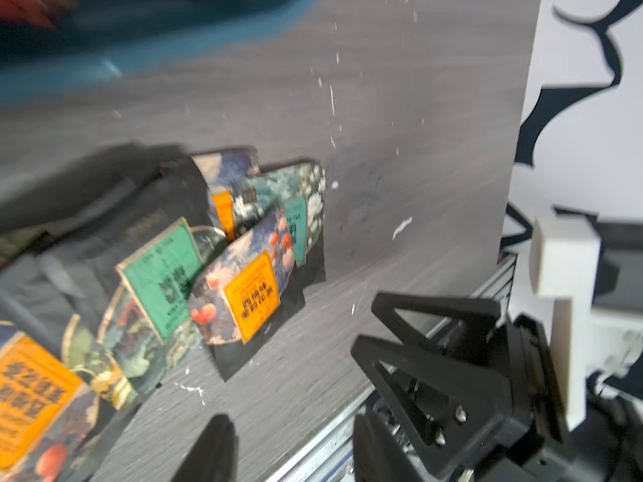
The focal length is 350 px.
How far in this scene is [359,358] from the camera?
20.2 centimetres

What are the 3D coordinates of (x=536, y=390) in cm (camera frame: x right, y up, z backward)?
(10.2, -6.8, -18.0)

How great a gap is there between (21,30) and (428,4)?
28.3 centimetres

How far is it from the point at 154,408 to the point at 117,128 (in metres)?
0.147

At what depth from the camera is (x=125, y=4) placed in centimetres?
13.7

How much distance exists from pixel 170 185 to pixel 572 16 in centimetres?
59.6

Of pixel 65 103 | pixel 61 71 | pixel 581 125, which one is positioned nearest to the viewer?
pixel 61 71

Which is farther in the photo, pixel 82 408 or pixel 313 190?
pixel 313 190

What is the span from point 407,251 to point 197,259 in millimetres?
250

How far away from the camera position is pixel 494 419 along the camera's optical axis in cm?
16.2

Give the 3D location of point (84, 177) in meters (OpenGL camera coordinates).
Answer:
(-0.104, 0.026, -0.142)

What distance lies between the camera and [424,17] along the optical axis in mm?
293

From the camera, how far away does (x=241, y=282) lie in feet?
0.626

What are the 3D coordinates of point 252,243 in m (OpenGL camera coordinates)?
(-0.040, -0.001, -0.196)

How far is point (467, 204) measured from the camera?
452 mm

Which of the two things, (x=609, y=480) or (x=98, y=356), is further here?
(x=609, y=480)

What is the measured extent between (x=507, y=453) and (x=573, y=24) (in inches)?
22.00

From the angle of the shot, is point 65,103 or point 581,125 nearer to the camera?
point 65,103

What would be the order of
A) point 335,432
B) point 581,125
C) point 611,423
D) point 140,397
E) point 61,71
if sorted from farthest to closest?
point 581,125 > point 335,432 > point 611,423 > point 140,397 > point 61,71

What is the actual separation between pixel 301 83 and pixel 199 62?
0.070 meters

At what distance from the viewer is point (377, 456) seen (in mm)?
70

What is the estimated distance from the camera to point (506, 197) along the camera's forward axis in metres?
0.550

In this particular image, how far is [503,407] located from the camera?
16.2cm
